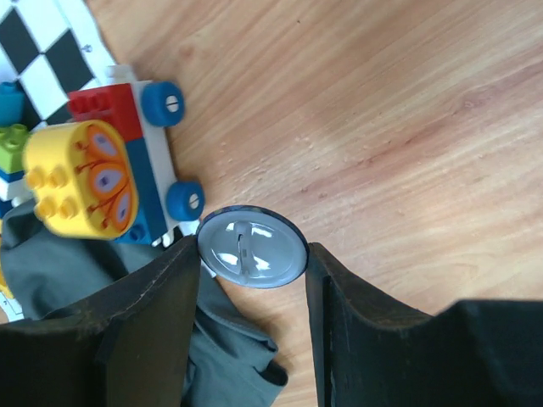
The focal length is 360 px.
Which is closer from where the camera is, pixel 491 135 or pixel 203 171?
pixel 491 135

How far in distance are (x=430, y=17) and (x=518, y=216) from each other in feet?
0.350

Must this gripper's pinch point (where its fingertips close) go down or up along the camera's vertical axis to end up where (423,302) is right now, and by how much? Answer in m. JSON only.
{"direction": "down", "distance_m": 0.042}

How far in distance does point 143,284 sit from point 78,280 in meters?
0.192

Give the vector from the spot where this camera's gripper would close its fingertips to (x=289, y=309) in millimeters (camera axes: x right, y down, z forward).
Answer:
(21, 58, 111)

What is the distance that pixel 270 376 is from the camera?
272 millimetres

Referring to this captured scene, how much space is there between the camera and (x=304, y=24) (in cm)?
18.8

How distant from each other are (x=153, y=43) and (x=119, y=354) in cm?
20.9

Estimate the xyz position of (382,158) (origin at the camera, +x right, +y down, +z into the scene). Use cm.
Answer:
(6.0, -2.4, 19.8)

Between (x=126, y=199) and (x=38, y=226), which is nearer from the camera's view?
(x=126, y=199)

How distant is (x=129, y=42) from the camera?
0.759 ft

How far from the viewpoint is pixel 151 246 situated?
25.6 cm

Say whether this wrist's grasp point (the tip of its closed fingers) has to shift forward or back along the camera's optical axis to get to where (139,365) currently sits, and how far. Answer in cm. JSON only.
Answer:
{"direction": "back", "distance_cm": 7.3}

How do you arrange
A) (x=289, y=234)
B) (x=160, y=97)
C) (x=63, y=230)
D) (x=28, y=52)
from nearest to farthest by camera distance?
(x=289, y=234) → (x=63, y=230) → (x=160, y=97) → (x=28, y=52)

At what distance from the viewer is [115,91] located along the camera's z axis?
7.74 inches

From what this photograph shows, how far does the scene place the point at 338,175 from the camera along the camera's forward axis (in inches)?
8.30

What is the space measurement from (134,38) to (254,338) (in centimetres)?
22.0

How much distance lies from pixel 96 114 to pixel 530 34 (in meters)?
0.215

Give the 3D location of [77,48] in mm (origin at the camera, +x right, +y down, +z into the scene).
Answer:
(-134, -107, 247)

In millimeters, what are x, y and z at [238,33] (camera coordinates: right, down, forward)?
(-18, -96, 203)

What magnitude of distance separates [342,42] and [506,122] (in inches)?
3.44

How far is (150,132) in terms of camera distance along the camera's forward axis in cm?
22.2

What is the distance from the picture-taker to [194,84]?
0.737ft

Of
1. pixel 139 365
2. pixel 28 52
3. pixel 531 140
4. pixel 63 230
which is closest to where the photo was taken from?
pixel 139 365

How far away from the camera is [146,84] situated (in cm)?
21.8

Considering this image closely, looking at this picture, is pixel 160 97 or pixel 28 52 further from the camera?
pixel 28 52

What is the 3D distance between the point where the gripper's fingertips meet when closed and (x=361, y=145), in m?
0.091
